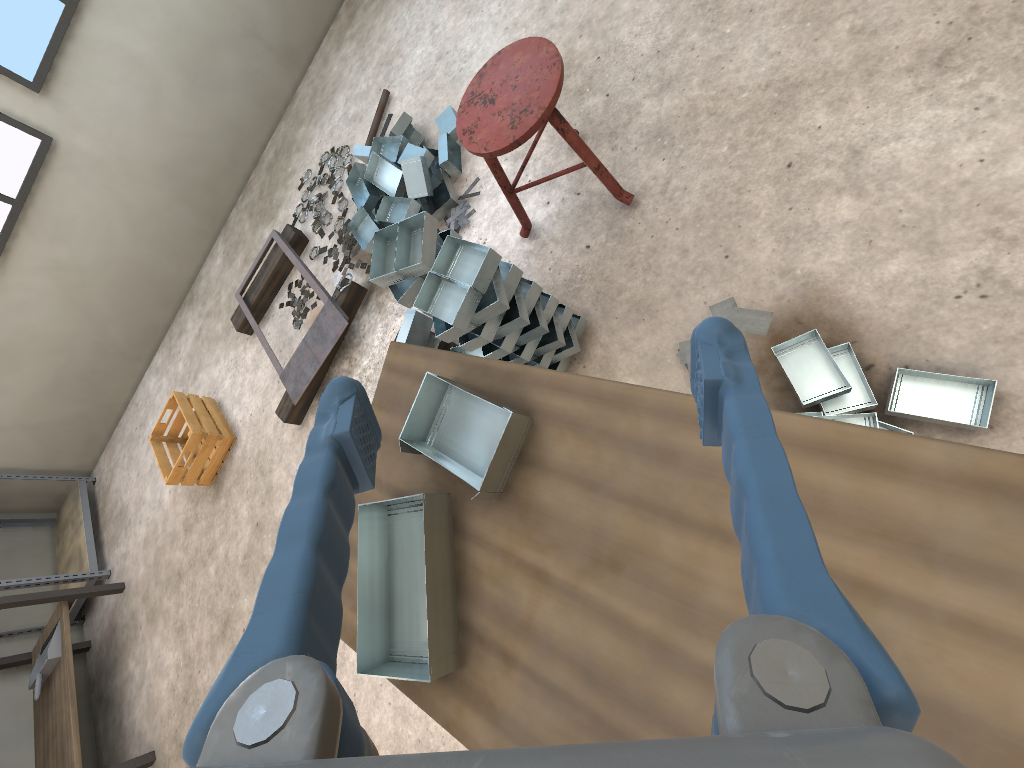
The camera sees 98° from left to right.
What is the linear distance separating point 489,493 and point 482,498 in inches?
0.41

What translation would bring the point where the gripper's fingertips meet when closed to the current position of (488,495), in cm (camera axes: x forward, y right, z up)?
(29.8, -3.1, -12.0)

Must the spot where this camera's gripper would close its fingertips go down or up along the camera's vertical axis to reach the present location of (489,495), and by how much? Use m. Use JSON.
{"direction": "down", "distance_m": 0.121}

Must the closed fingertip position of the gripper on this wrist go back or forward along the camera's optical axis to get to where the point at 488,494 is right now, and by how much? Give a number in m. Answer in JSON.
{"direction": "forward", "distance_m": 0.296}

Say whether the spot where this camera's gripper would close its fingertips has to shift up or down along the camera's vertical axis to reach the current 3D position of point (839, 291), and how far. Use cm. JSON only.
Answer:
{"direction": "up", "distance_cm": 20.5}

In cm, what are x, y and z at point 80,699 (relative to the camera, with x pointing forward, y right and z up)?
(247.2, -240.6, -176.0)

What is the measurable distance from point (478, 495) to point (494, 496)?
0.102 ft

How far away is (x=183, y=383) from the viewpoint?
9.030 ft

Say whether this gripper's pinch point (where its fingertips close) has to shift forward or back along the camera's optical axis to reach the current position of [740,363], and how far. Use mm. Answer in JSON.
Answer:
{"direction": "back", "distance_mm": 38}

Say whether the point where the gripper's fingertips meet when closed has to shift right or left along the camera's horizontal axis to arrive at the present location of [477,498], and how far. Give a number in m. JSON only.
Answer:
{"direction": "left", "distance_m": 0.042}

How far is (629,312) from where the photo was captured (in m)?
1.247

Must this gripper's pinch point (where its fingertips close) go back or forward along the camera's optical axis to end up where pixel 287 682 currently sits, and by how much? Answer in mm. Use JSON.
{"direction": "back", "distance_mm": 106}

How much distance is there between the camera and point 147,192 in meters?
2.612

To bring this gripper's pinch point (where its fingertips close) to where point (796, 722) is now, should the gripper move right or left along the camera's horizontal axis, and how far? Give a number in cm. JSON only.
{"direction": "right", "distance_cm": 3.0}

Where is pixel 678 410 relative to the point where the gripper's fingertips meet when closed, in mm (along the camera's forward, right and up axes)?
(232, 148, -25)

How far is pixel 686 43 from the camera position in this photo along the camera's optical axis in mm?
1338

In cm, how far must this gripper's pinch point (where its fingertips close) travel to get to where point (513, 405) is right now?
33.3

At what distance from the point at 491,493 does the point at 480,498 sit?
0.013 meters

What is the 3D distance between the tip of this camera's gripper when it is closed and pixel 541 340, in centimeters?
105.6

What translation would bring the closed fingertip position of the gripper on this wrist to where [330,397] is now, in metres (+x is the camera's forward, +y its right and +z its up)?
(-0.013, -0.073, -0.006)
